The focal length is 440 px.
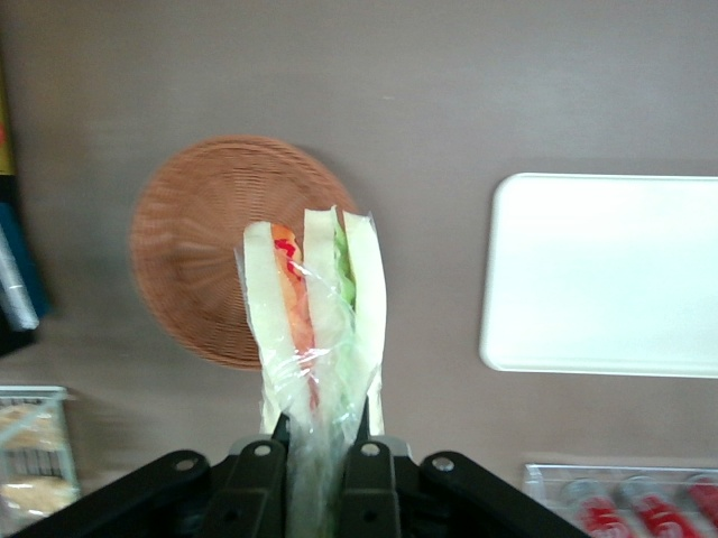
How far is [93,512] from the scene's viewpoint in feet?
0.299

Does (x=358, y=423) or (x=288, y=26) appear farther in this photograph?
(x=288, y=26)

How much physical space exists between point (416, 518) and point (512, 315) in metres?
0.510

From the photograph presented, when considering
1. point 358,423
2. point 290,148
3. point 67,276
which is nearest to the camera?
point 358,423

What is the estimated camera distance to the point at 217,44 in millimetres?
519

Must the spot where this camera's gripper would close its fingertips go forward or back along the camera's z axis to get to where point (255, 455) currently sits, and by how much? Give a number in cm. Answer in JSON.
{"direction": "back", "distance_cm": 5.0}

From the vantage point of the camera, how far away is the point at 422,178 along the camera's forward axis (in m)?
0.546

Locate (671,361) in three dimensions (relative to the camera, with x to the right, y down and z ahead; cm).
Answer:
(42.0, 11.8, 58.7)

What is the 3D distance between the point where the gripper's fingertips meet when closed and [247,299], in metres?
0.053

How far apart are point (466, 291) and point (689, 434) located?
0.386m

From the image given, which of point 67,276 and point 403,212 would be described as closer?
point 403,212

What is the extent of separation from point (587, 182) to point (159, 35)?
0.550 meters

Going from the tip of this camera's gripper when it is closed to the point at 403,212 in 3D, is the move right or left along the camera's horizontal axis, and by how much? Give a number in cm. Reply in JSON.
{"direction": "right", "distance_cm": 6.5}

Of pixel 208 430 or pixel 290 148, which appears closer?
pixel 290 148

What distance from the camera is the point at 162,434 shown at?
658 millimetres

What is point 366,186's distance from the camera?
552 millimetres

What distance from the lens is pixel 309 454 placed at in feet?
0.409

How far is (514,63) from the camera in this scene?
508 mm

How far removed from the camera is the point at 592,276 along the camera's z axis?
564 millimetres

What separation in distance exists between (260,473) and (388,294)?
0.484 meters

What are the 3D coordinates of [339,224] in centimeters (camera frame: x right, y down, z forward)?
(-0.9, -2.1, 18.1)

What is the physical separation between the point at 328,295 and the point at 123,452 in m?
0.678

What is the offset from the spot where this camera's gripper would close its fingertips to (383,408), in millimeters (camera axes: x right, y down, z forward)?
(42, 140, 463)

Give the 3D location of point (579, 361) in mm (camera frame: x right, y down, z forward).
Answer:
(298, 119, 593)

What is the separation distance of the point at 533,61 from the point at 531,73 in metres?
0.014

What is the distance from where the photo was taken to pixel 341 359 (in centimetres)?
14.5

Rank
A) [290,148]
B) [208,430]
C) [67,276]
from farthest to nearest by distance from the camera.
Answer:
1. [208,430]
2. [67,276]
3. [290,148]
